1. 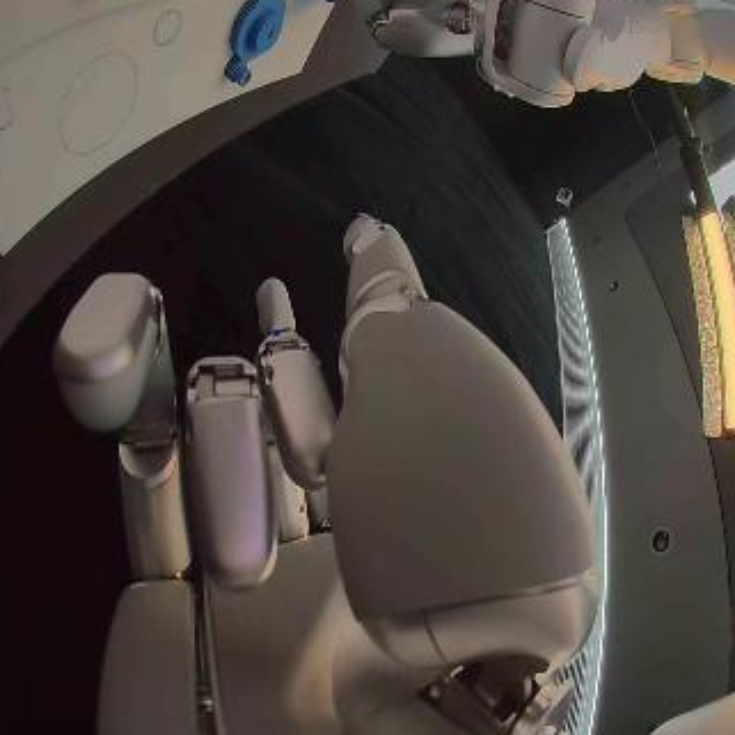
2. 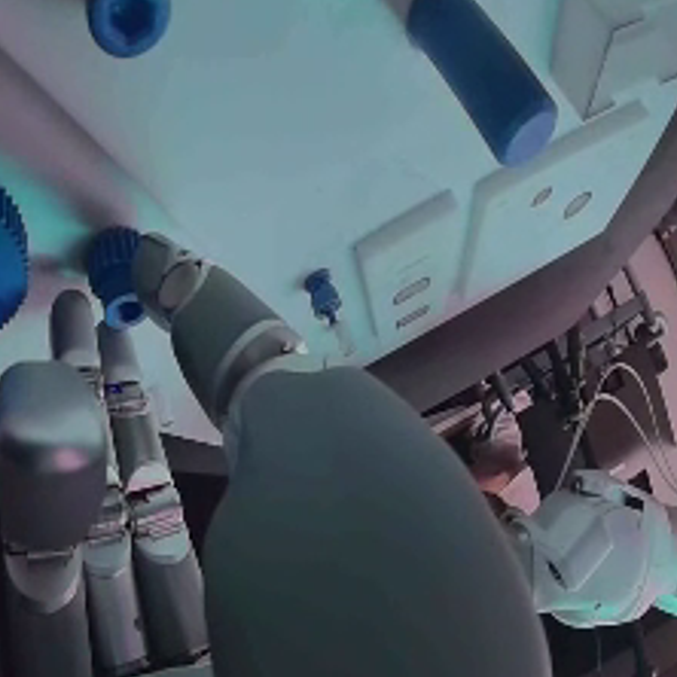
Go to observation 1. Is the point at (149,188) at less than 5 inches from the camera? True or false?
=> False
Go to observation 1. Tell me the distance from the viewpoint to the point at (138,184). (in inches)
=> 9.1 inches
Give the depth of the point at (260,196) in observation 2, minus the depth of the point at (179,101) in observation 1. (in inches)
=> -2.6 inches
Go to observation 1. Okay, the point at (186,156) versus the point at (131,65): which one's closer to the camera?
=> The point at (131,65)
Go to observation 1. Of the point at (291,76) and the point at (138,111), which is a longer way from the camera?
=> The point at (291,76)
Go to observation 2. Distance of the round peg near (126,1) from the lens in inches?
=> 2.0 inches
